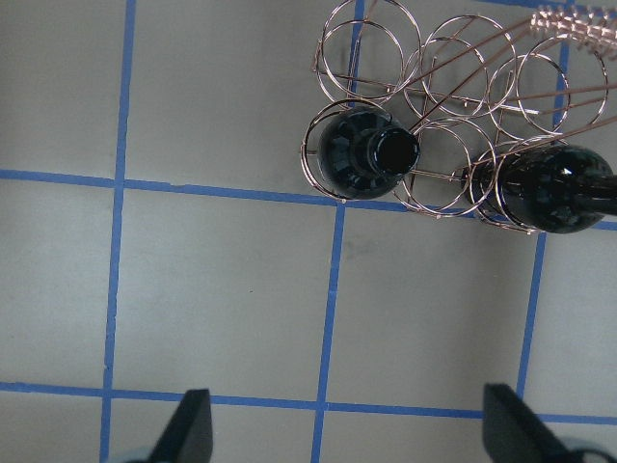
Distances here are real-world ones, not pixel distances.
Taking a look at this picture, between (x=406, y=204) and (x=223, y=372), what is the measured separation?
280 millimetres

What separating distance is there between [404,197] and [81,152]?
356 mm

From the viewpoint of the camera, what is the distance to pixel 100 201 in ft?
1.592

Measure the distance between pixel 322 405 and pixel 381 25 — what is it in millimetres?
436

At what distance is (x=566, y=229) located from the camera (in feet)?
1.121

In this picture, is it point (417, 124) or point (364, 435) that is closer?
point (417, 124)

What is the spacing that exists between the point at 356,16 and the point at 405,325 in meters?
0.350

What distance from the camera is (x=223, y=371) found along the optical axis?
51.1 cm

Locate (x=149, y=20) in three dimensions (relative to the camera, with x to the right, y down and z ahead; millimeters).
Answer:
(-174, -221, 471)

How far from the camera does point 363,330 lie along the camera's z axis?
51.6cm

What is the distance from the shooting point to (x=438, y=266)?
1.686ft

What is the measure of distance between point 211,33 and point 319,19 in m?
0.117

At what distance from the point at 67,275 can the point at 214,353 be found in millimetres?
184

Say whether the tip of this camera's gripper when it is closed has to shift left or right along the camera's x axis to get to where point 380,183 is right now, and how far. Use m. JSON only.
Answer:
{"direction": "right", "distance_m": 0.038}

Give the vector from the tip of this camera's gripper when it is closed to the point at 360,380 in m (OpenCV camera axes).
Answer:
(0.043, 0.118, 0.362)

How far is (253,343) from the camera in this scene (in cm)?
51.0

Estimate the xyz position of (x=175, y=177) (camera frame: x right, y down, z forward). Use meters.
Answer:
(-0.151, -0.057, 0.488)

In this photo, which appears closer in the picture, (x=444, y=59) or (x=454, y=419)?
(x=444, y=59)

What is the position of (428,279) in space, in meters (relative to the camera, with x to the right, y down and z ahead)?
(0.132, 0.058, 0.515)

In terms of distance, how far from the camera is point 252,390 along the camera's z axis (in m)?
0.515

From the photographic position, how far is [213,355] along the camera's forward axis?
508 millimetres

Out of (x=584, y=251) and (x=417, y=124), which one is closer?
(x=417, y=124)

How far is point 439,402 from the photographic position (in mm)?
529

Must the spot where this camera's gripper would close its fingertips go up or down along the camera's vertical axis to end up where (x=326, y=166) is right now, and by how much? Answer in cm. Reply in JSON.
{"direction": "up", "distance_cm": 10.7}

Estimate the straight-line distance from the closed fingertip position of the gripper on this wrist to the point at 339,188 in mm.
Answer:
203
